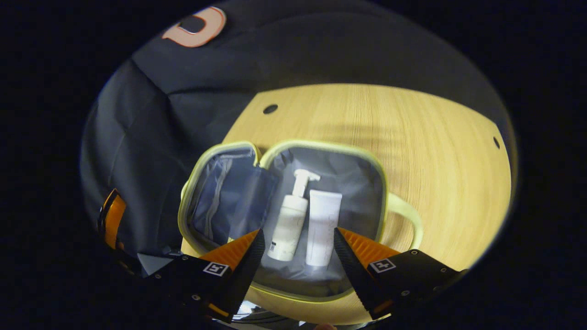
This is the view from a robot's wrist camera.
Prompt: What's the depth to the spot at pixel x=230, y=211? Roughly is fine.
Response: 0.28 m

Prompt: Estimate how far from the lens the spot at pixel x=383, y=203 is. Roughly is fine.
Response: 0.16 m

Prompt: Looking at this photo, what's the depth of the spot at pixel x=347, y=217? Roughly is fine.
Response: 0.22 m

Prompt: Where along the depth axis is the spot at pixel x=199, y=178, counting from the camera? Roughly is fine.
Response: 0.34 m

Prompt: Estimate depth: the spot at pixel x=357, y=227. Roughly is fine.
Response: 0.20 m

